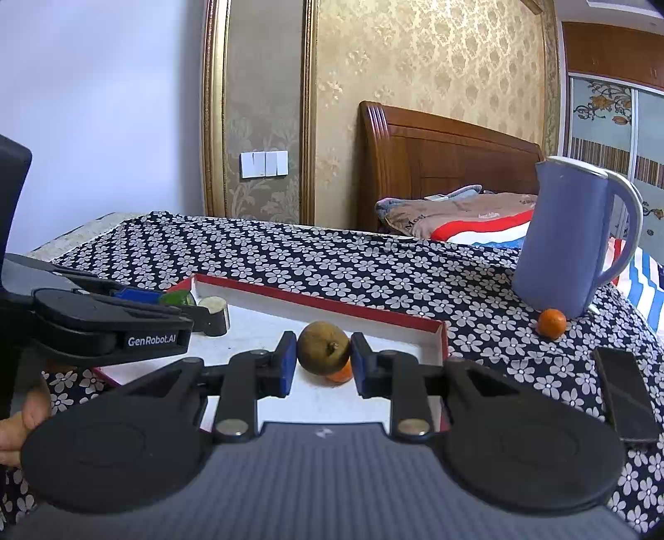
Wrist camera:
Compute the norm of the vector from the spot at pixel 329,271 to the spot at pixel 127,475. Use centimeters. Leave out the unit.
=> 46.0
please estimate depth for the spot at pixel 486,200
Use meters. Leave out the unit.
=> 1.337
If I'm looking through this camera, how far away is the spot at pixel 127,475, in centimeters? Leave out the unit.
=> 3.6
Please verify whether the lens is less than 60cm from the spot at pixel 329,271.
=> yes
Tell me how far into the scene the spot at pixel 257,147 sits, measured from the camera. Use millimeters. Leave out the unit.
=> 1013
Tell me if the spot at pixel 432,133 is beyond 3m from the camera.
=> no
